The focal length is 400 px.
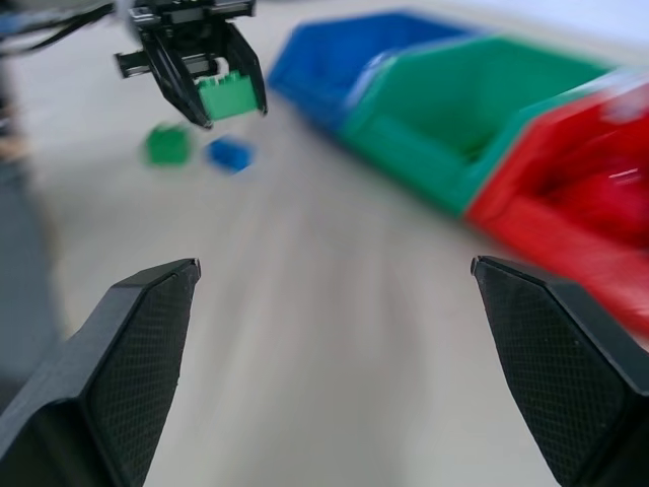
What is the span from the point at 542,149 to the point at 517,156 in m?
0.01

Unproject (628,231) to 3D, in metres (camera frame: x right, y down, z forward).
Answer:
(0.152, -0.004, 0.195)

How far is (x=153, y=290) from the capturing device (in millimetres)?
72

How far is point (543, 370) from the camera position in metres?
0.07

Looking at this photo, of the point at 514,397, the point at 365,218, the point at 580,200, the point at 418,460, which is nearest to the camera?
the point at 514,397

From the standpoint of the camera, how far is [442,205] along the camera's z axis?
0.788ft

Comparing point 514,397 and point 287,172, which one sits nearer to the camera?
point 514,397

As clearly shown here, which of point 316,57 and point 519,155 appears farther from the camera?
point 316,57

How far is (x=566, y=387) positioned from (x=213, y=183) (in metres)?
0.27

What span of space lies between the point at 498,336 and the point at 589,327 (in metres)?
0.03

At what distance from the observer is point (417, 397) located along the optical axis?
0.556 feet

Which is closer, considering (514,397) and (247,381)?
(514,397)

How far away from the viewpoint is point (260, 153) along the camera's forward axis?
328 mm

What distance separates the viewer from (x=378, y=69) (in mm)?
281

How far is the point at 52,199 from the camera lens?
0.27 metres

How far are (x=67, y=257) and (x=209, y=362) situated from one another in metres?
0.12

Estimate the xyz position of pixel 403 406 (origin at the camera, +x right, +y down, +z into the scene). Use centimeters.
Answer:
(3.5, 6.9, 16.6)

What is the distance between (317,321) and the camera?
20.1 centimetres

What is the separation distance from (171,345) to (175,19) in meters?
0.23

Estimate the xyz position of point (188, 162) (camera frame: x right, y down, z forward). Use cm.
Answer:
(-10.3, -6.2, 31.6)

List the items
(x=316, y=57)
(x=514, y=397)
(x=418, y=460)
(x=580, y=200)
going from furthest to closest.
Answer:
1. (x=316, y=57)
2. (x=580, y=200)
3. (x=418, y=460)
4. (x=514, y=397)

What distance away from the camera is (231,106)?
0.23m

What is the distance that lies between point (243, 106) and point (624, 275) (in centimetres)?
21.2
